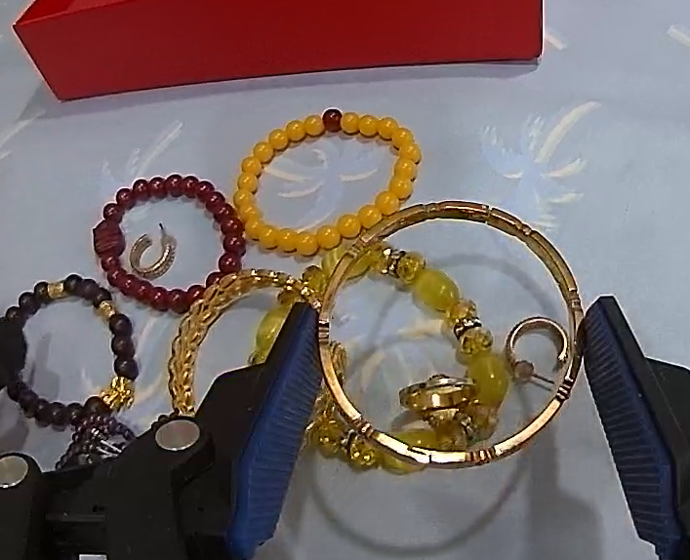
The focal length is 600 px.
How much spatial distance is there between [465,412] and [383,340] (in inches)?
1.32

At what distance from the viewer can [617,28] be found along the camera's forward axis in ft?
0.705

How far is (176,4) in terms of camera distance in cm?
21.5

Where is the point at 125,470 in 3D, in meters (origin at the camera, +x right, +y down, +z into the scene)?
(-0.031, 0.027, 0.077)

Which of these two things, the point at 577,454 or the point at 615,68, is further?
the point at 615,68

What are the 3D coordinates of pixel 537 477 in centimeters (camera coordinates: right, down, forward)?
(4.6, 5.1, 14.1)

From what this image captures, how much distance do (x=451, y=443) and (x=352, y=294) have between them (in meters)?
0.056

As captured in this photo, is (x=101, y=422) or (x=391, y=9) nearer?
(x=101, y=422)

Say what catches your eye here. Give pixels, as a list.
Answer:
- small gold hoop earring (534, 341)
- smooth gold metal bangle (453, 334)
- opaque amber-yellow bead bracelet (328, 179)
- small gold ring-shaped earring (151, 255)

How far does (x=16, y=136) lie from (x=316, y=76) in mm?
168

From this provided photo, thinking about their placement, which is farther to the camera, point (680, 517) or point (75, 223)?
point (75, 223)

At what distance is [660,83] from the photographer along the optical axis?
0.194m

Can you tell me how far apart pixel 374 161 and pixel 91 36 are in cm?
14.3

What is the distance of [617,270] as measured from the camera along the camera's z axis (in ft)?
0.534

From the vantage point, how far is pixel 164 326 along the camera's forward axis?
7.76 inches

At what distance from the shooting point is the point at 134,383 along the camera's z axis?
188 millimetres

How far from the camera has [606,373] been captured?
0.326ft

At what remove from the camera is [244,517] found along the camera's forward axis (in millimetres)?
77
